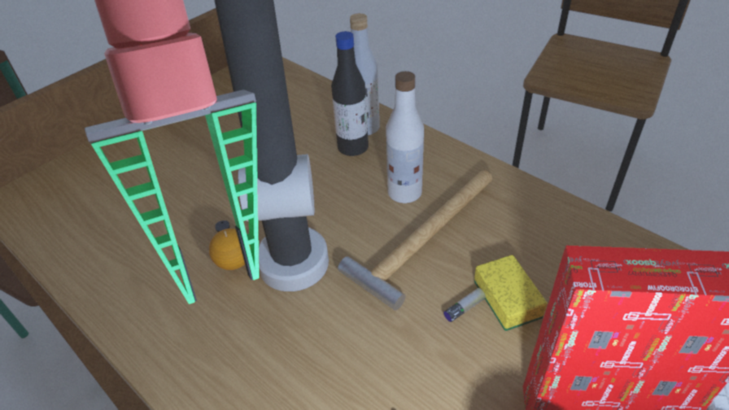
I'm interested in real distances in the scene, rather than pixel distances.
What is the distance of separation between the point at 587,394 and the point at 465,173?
1.581 feet

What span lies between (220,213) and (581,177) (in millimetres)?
1757

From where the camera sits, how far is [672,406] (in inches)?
24.76

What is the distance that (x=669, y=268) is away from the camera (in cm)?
51.4

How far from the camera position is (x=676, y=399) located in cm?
61.7

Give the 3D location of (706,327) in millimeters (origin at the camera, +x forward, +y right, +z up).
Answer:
(523, 313, -112)

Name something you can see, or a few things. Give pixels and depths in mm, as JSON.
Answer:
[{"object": "hammer", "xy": [410, 246], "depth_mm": 878}, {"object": "bottle", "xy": [349, 99], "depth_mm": 986}, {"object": "sponge", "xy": [510, 293], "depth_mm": 793}]

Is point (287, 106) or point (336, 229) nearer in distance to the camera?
point (287, 106)

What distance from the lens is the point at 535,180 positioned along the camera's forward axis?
100.5 cm

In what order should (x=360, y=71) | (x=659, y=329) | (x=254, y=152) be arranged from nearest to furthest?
(x=254, y=152), (x=659, y=329), (x=360, y=71)

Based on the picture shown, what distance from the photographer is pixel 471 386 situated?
0.736 meters

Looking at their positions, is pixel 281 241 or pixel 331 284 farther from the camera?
pixel 331 284

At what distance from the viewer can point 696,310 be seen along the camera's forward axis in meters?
0.507

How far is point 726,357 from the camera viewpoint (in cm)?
55.4

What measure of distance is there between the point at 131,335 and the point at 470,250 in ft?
1.701

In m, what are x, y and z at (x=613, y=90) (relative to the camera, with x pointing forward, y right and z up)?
(1.953, 0.849, 0.391)

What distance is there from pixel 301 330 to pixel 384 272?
147 millimetres

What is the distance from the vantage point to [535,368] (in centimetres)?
65.7
